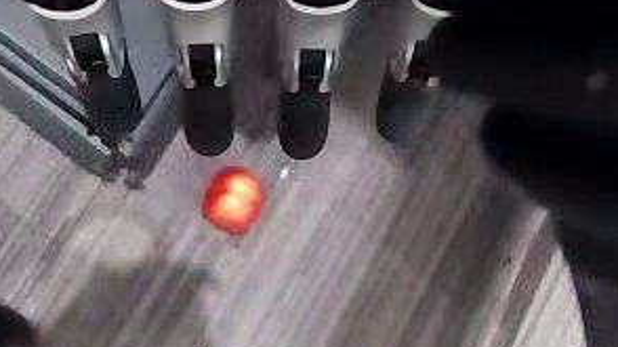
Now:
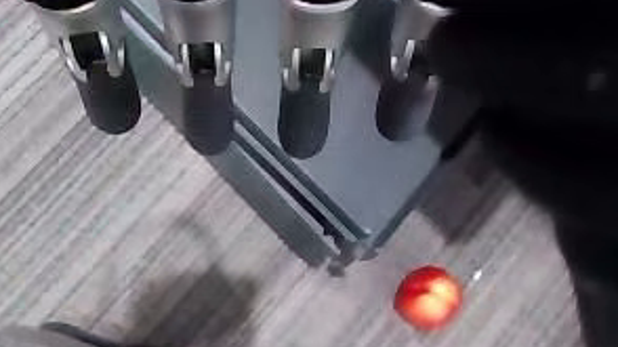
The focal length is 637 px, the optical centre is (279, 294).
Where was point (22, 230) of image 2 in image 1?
out of view
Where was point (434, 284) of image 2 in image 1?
[233, 183]
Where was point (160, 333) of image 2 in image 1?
out of view
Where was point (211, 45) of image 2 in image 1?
on the gripper
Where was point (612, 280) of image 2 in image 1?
on the gripper
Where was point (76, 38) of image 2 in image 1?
on the gripper
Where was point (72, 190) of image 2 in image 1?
out of view
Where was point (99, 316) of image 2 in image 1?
out of view
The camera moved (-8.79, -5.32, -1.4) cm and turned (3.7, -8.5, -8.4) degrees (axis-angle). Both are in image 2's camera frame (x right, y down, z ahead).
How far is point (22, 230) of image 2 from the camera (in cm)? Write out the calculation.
Same point in image 1: out of view, so can't triangulate
Estimated depth: about 55.6 cm
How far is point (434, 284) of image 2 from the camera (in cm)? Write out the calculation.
Same point in image 1: (233, 183)
Lens distortion: small
Without the rotation = (233, 183) rotated by (-3.7, 8.5, 8.4) degrees = (341, 226)
Disparity in x = 341 - 434 = -93 px
Pixels from centre = 341 - 279 = 62 px
Depth = (focal length * move right - pixels from centre * move ahead) / disparity = (637 * (-8.79) - 62 * (-1.4)) / (-93) = (-5599.23 - (-86.8)) / (-93) = -5512.43 / (-93) = 59.3 cm
